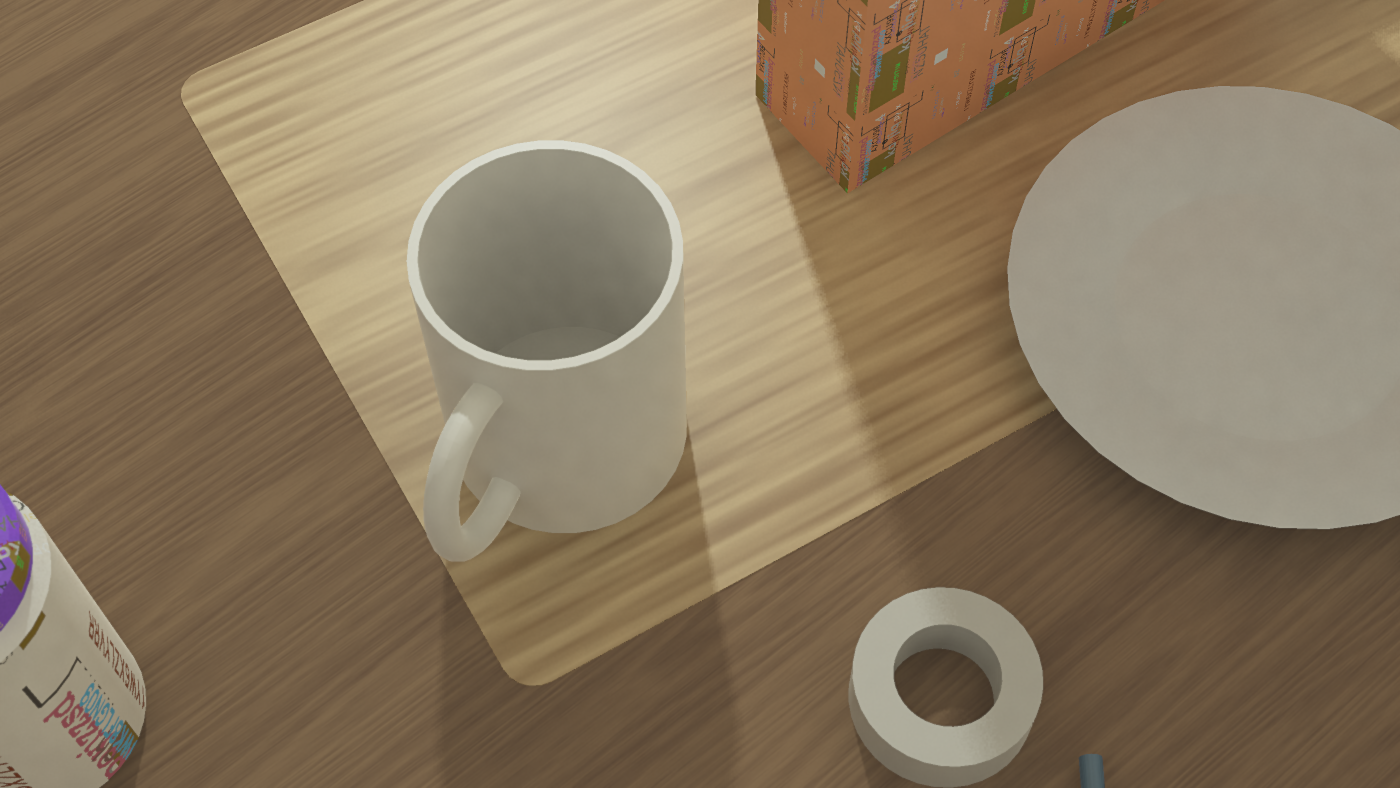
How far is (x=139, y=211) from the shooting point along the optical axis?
66.8cm

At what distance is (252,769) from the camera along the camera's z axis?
0.567m

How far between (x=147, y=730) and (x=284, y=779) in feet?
0.149

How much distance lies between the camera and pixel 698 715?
1.887 ft

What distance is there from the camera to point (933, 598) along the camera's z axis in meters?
0.573

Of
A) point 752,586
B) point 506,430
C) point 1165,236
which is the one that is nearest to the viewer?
point 506,430

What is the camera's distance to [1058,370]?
61.6cm

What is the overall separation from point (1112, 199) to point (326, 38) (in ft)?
0.954

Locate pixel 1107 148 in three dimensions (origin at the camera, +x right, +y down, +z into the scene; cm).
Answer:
(14.1, -8.5, 66.0)

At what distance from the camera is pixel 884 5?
0.589m

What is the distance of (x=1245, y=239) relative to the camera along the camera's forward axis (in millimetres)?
654

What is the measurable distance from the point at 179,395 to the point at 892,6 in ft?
0.866

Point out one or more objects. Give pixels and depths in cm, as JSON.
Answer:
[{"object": "mug", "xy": [549, 293], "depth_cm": 61.9}]

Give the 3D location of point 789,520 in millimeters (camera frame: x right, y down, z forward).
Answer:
(28, 40, 607)

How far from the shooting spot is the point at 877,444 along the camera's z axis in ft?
2.034

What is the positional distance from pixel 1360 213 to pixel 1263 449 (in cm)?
10.2

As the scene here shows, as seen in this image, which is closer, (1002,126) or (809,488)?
(809,488)

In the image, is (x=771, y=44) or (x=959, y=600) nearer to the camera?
(x=959, y=600)
